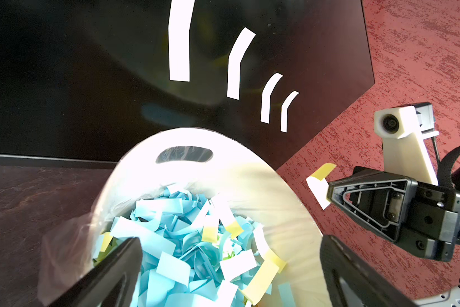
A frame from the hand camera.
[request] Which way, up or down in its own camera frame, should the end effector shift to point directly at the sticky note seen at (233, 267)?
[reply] Down.
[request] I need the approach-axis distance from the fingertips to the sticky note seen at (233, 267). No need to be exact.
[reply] 7 centimetres.
